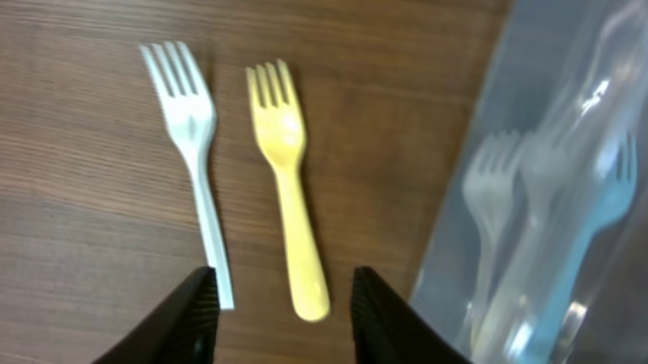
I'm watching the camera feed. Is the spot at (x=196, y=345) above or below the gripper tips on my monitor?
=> below
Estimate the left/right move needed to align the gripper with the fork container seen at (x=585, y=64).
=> right: 153 mm
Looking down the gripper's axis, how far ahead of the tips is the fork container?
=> approximately 130 mm
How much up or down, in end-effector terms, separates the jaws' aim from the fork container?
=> up: 21 mm
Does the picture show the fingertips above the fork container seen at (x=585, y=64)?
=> no
